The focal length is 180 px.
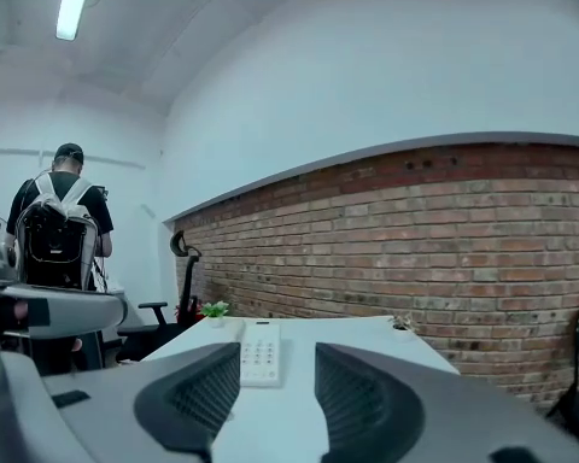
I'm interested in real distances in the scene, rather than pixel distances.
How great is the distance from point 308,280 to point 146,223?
1.97m

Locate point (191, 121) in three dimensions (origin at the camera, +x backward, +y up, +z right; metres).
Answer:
(-1.576, 1.136, -0.955)

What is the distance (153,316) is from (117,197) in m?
1.43

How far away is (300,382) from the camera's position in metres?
0.31

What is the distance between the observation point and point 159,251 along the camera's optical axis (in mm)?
1790

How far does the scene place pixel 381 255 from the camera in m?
0.74

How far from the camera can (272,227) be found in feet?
3.58

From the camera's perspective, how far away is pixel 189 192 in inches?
56.88

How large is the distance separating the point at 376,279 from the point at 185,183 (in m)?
1.67

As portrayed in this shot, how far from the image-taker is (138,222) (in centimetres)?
170.0

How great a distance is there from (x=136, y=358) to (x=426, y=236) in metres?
1.54

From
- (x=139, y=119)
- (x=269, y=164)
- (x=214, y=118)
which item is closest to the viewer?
(x=269, y=164)

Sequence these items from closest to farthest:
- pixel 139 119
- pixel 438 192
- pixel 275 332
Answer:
pixel 275 332
pixel 438 192
pixel 139 119

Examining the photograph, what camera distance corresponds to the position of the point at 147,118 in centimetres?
184.8

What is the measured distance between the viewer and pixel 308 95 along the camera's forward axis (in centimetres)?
84.8

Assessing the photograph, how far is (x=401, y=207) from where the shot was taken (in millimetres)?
717

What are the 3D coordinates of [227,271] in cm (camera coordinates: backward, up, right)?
(-131.1, -30.2, -47.2)

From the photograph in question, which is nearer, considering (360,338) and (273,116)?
(360,338)

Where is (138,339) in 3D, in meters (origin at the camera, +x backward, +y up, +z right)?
(-0.717, -0.584, -0.849)

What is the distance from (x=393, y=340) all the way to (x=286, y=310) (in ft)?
2.14

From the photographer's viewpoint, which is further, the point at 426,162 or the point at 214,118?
the point at 214,118

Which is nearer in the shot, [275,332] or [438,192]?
[275,332]

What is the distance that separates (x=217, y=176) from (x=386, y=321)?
128.7 cm
